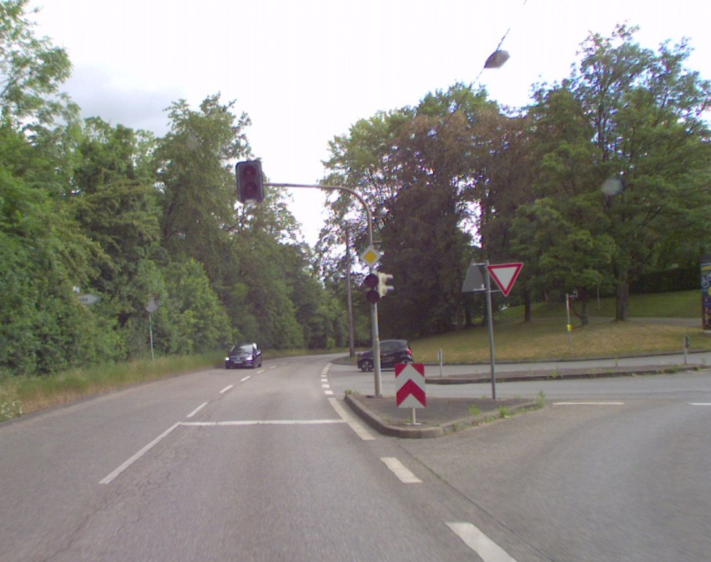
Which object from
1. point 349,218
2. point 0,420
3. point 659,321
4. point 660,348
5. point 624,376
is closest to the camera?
point 0,420

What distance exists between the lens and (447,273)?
157 ft

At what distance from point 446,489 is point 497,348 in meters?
32.0

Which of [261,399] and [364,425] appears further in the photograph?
[261,399]

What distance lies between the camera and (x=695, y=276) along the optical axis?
48.9 m

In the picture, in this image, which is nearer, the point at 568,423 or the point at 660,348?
the point at 568,423

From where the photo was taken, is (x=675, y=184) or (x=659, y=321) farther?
(x=659, y=321)

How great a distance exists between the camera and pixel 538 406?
14623 millimetres

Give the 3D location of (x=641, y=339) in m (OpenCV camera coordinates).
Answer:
(13.88, 3.13, 34.63)

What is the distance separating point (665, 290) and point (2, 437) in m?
49.9

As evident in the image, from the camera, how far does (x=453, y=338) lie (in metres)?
46.8

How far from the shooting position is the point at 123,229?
2490cm

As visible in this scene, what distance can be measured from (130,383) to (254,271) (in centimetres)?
3475

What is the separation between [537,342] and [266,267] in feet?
105

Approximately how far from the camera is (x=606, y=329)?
3856cm

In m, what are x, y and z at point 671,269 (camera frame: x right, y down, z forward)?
(22.02, -0.53, 50.74)

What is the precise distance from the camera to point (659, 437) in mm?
10937

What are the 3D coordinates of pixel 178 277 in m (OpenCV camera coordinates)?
(-11.20, -0.24, 37.59)

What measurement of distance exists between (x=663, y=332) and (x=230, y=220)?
95.0 ft

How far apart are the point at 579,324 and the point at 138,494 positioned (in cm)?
3991

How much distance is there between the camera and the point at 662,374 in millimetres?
22529

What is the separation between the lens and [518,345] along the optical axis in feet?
123

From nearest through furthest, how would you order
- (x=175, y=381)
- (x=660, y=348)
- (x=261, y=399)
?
1. (x=261, y=399)
2. (x=175, y=381)
3. (x=660, y=348)
